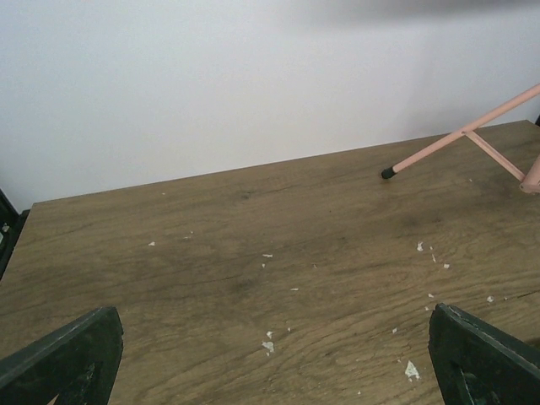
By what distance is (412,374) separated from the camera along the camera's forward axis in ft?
1.205

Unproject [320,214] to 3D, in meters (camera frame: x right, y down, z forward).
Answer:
(0.080, 0.016, 0.566)

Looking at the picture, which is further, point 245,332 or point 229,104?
point 229,104

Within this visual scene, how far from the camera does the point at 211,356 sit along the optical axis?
1.268 ft

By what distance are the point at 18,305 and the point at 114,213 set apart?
0.637 feet

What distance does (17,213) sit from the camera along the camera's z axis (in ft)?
1.990

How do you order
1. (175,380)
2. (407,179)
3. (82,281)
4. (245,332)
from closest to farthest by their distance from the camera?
(175,380), (245,332), (82,281), (407,179)

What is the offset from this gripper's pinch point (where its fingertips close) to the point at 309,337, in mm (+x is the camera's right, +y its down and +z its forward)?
(43, 126, 307)

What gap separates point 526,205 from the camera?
1.879 ft

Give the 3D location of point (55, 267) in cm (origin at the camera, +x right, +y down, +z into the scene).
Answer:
(-32.6, 9.3, 48.9)

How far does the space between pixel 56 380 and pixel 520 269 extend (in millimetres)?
572

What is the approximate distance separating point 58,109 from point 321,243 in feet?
1.526

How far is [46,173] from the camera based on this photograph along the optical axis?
1.896ft

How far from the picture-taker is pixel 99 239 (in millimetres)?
531

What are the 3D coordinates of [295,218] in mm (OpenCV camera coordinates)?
(38, 23, 559)

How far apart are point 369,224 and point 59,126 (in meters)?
0.534

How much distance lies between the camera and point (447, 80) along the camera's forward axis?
2.216ft

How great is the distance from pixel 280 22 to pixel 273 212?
12.11 inches

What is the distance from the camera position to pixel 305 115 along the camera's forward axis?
640 mm

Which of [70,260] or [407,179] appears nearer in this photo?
[70,260]

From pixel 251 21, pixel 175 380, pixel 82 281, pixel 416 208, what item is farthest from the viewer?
pixel 416 208

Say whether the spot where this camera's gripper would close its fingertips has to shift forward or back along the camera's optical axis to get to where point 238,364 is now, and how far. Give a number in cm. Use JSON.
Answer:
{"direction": "forward", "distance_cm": 28.3}

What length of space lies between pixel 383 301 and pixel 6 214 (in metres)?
0.653

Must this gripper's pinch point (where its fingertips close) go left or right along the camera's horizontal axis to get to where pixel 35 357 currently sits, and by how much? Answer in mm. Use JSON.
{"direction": "left", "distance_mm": 47}

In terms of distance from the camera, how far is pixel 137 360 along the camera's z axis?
0.384 metres

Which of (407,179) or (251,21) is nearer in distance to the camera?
(251,21)

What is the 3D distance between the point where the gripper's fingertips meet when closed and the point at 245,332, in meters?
0.338
